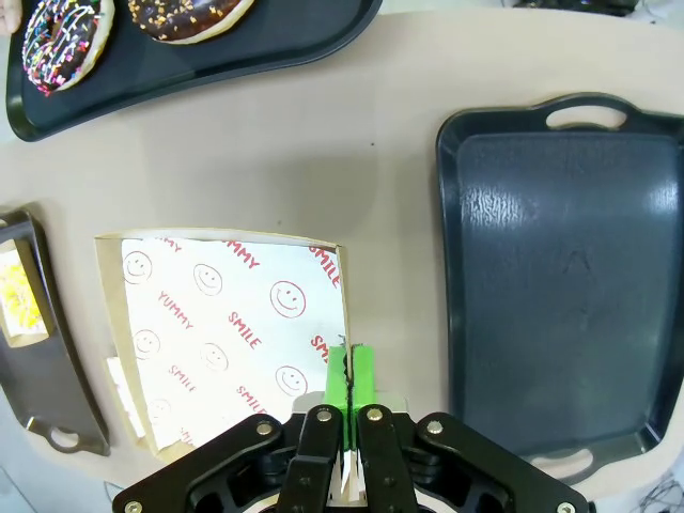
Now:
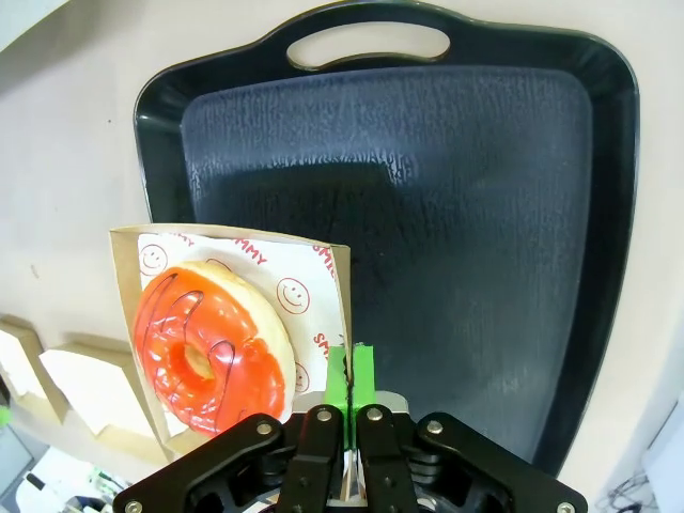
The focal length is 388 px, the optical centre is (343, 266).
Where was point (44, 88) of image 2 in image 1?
[278, 103]
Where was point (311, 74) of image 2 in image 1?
[551, 131]
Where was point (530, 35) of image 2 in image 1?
[661, 118]
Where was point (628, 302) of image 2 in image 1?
out of view
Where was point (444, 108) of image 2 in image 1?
[618, 157]
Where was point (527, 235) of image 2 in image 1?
[656, 231]
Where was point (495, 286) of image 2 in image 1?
[641, 265]
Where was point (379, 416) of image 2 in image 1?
on the gripper
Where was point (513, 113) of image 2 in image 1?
[648, 161]
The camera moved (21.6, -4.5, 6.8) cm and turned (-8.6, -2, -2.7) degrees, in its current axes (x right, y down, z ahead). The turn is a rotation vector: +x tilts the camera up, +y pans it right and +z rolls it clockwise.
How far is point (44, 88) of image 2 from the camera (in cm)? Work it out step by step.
Same point in image 1: (278, 103)
Lens distortion: too large to triangulate
Estimated depth ≈ 23.6 cm
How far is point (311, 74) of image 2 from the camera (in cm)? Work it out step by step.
Same point in image 1: (551, 131)
Lens distortion: too large to triangulate
Estimated depth ≈ 19.8 cm
